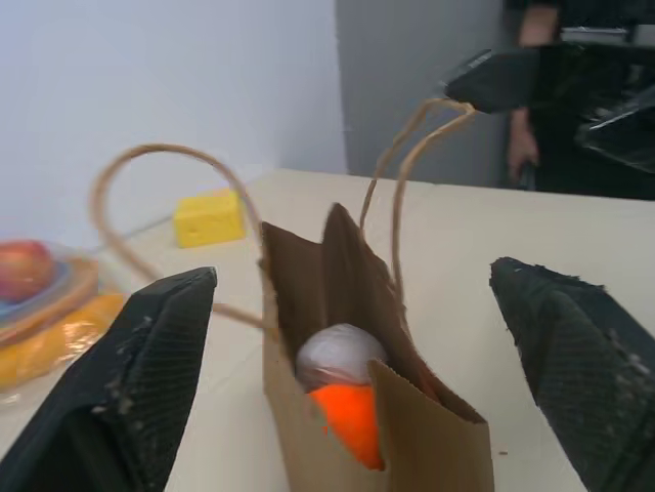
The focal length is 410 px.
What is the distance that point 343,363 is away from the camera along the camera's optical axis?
0.210m

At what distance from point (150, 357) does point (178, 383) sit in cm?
1.3

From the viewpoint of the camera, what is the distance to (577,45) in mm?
174

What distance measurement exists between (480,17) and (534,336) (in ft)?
3.383

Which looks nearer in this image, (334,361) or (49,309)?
(334,361)

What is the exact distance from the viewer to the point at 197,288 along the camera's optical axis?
0.087 metres

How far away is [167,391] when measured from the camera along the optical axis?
70mm

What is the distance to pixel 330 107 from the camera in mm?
1025

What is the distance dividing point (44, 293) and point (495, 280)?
0.479 meters

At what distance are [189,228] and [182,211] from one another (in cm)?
3.0

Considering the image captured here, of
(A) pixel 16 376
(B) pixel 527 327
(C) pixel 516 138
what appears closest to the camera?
(B) pixel 527 327

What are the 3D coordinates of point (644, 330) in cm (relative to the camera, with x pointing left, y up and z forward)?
(-5.1, -1.3, 6.4)

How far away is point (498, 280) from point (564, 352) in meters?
0.026

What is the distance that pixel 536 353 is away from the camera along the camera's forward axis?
0.082 meters

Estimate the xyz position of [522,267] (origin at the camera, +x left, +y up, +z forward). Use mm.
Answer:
(-44, -4, 90)

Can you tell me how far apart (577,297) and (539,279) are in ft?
0.036

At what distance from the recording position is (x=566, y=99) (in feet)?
0.606

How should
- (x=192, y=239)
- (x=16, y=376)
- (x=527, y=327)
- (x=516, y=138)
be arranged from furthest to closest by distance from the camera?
(x=516, y=138) → (x=192, y=239) → (x=16, y=376) → (x=527, y=327)

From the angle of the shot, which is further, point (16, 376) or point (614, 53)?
point (16, 376)

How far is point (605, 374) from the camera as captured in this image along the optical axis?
63 mm

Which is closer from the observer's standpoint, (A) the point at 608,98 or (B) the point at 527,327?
(B) the point at 527,327

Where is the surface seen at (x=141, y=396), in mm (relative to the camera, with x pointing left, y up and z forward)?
(29, -23, 62)

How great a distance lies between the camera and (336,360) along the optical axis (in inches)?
8.38
